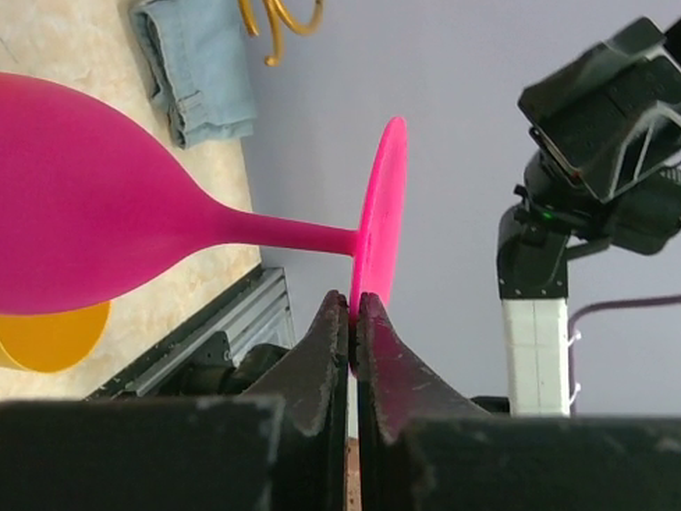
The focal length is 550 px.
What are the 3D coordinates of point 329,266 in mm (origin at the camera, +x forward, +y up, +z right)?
(938, -19, -19)

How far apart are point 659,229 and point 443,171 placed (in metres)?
0.41

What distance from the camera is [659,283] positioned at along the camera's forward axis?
0.76 meters

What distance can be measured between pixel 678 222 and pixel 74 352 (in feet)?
1.42

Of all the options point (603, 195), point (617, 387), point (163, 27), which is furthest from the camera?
point (617, 387)

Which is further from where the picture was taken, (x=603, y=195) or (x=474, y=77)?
(x=474, y=77)

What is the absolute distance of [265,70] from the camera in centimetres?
82.8

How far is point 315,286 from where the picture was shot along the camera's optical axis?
3.158 feet

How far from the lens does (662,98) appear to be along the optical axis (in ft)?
1.09

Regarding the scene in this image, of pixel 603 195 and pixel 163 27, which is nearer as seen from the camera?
pixel 603 195

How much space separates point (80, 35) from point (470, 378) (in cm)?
73.4

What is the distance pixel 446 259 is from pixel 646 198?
17.67 inches

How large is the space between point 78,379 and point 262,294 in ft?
1.25

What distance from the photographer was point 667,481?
0.03 m

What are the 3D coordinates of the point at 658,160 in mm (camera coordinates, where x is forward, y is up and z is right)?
(326, 58, 195)

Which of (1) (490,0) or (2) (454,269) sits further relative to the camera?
(2) (454,269)

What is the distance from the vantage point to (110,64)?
0.58m

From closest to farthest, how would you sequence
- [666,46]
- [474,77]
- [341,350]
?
[341,350], [666,46], [474,77]

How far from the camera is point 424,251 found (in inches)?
33.45

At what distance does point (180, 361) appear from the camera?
67.8 centimetres

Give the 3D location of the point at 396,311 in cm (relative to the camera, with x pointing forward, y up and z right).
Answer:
(90.0, -9.1, 9.2)

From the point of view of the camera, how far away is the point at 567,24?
68.7cm
